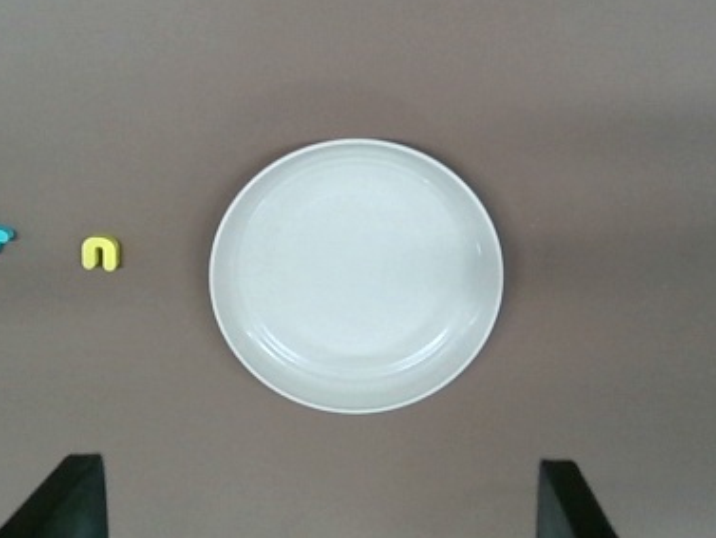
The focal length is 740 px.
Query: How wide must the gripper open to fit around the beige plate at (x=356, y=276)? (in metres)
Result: It measures about 0.198 metres.
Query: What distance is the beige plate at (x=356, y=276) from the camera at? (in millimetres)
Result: It's roughly 516 millimetres from the lens.
